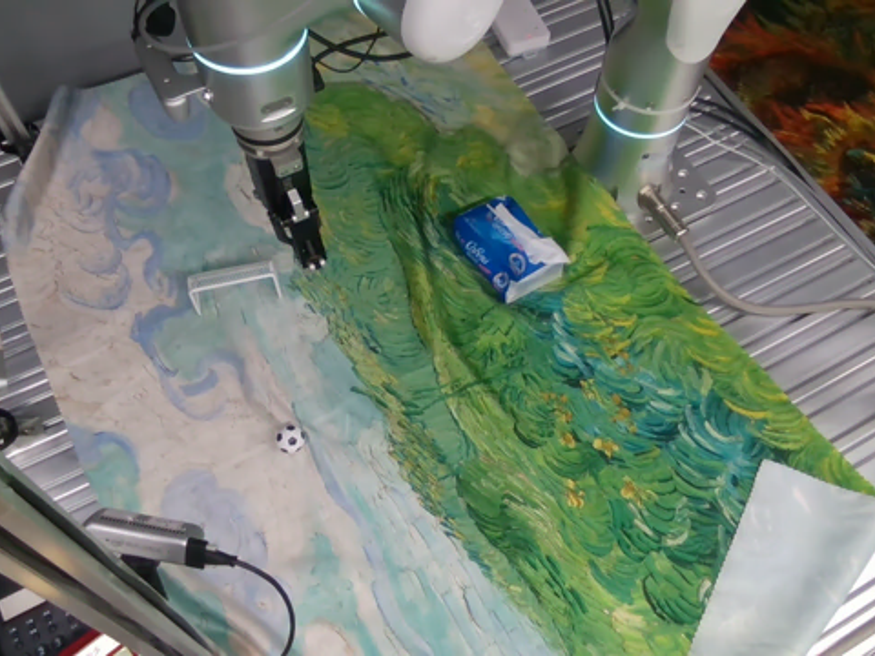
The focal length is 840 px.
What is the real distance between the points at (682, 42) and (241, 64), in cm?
51.9
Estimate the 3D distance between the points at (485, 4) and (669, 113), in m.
0.484
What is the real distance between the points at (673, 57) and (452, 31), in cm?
42.9
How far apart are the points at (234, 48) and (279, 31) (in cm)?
3.8
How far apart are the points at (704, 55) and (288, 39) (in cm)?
53.7
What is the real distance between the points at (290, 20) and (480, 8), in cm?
15.2
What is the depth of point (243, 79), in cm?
69.4
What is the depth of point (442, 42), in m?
0.642
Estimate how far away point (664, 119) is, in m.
1.059
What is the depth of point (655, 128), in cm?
107.2
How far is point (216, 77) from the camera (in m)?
0.703
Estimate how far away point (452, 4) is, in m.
0.618
